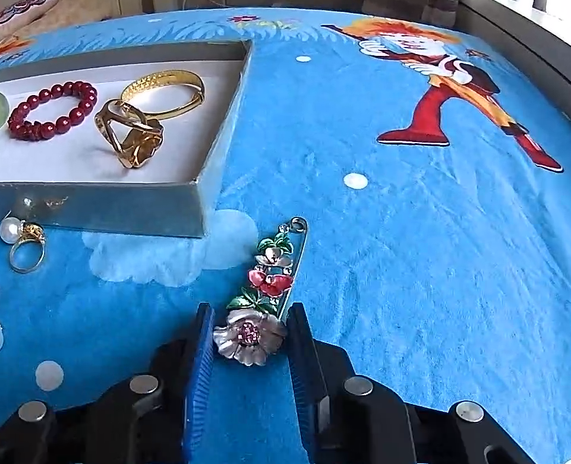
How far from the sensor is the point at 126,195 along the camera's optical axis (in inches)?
5.35

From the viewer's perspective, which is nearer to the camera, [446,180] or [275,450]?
[275,450]

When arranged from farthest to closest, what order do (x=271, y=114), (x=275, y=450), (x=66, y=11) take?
(x=66, y=11) > (x=271, y=114) > (x=275, y=450)

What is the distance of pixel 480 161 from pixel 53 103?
1.056 feet

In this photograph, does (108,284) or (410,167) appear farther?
(410,167)

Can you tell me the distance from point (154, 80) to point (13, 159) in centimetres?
12.0

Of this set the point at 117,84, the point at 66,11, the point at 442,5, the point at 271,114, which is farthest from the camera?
the point at 66,11

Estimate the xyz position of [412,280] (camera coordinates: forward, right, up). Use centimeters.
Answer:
(14.6, 5.3, -2.0)

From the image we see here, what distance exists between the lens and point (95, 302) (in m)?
0.132

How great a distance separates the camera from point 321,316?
134 mm

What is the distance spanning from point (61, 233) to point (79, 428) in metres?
0.119

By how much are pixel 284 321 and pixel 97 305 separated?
75 millimetres

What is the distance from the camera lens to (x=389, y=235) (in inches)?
6.38

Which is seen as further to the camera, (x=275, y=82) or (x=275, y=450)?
(x=275, y=82)

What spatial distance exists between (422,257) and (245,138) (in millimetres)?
121

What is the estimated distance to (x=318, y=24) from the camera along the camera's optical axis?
38.6 cm

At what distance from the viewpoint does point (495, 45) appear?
431 millimetres

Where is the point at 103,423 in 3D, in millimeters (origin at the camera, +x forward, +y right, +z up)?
(61, -37, -40)

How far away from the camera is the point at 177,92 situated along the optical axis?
9.60 inches

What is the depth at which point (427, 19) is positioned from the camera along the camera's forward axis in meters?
0.561

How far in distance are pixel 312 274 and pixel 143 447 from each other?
97mm

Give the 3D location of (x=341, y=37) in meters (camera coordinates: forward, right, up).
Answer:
(0.351, 0.064, 0.207)

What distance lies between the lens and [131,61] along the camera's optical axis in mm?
256
